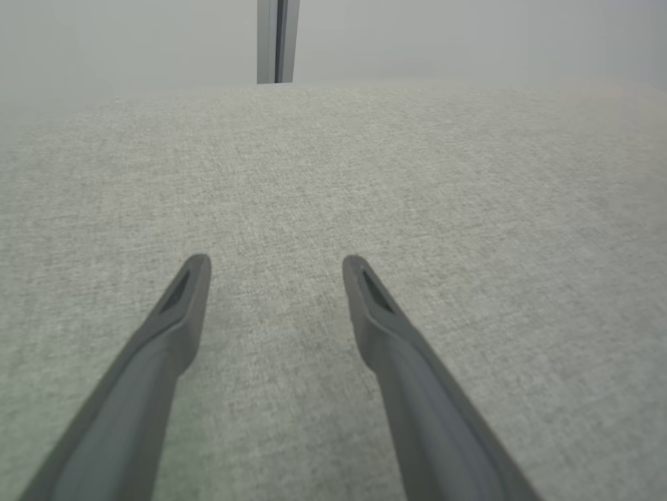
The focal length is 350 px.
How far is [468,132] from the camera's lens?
0.725ft

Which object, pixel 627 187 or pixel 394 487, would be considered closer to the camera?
pixel 394 487

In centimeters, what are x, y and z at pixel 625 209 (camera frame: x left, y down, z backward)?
(-14.4, -2.0, -18.3)

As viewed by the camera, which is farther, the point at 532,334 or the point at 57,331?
the point at 532,334

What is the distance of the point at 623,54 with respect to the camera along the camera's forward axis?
764 millimetres

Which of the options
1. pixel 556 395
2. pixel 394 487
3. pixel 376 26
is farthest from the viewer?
pixel 376 26

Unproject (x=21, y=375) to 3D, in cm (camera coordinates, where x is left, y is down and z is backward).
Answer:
(8.6, 3.5, -8.4)

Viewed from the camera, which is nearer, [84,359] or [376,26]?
[84,359]

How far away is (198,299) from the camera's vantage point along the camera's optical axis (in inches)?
3.39

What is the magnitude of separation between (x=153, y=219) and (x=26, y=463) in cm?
8.8

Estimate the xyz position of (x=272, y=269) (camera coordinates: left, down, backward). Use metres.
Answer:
(0.022, 0.007, -0.123)

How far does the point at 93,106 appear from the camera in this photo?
19.7 centimetres

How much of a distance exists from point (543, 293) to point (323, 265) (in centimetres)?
8.1

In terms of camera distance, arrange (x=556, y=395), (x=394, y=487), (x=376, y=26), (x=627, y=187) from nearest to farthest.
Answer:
1. (x=394, y=487)
2. (x=556, y=395)
3. (x=627, y=187)
4. (x=376, y=26)

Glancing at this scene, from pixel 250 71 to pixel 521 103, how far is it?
0.412 meters

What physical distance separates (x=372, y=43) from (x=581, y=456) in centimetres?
62.2

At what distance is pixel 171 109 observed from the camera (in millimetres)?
203

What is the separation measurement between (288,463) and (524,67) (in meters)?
0.842

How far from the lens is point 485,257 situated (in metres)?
0.144

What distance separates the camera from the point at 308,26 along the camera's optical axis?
52.1 cm

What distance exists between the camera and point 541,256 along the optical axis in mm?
149

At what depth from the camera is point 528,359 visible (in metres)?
0.115

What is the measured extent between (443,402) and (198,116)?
200 mm
